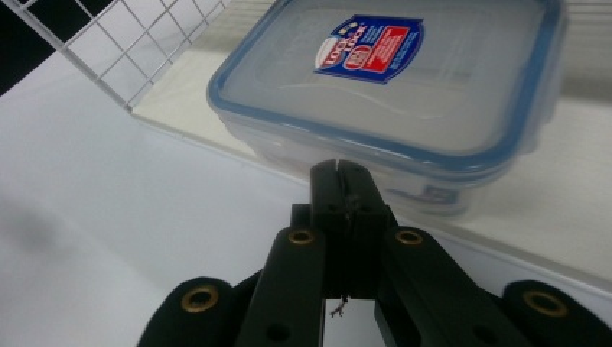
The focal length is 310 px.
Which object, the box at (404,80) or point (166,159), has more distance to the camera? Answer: My answer is point (166,159).
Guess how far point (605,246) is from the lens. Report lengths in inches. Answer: 4.3 inches.
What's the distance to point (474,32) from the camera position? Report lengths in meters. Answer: Roughly 0.111 meters from the viewpoint.
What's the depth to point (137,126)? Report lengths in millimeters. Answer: Close to 252 millimeters.
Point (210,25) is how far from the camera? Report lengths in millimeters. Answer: Somewhere near 278 millimeters.
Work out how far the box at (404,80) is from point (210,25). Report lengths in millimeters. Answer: Best guess: 230 millimeters.
